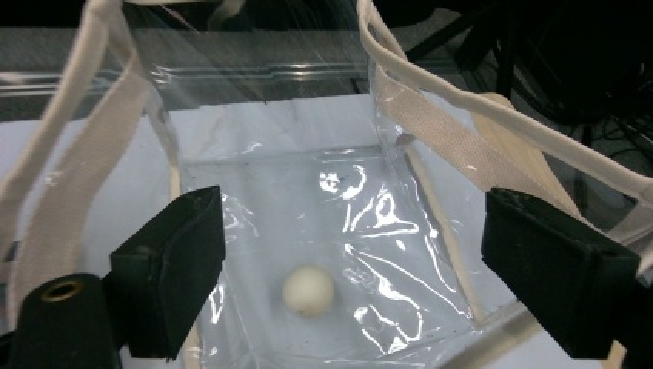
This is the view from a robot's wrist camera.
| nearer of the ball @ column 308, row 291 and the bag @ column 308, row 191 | The ball |
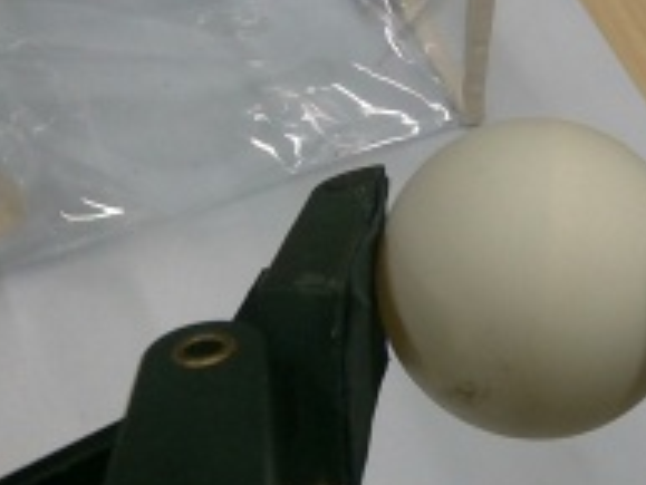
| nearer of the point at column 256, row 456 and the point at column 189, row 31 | The point at column 256, row 456 |
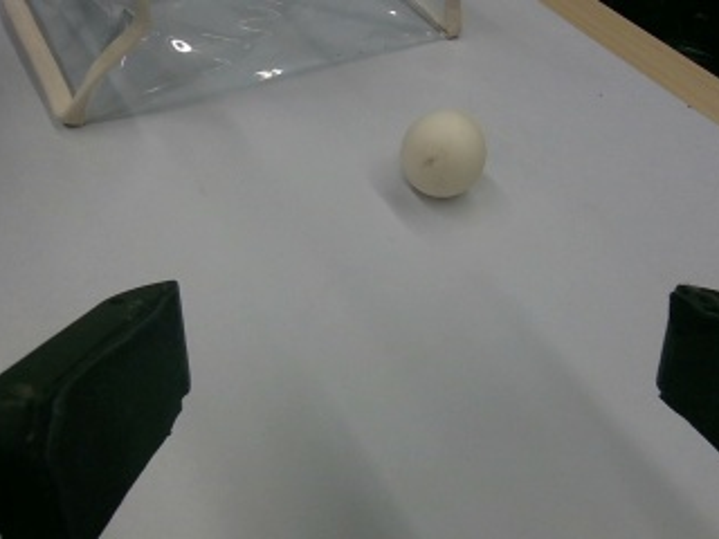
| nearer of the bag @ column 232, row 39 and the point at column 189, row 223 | The point at column 189, row 223 |
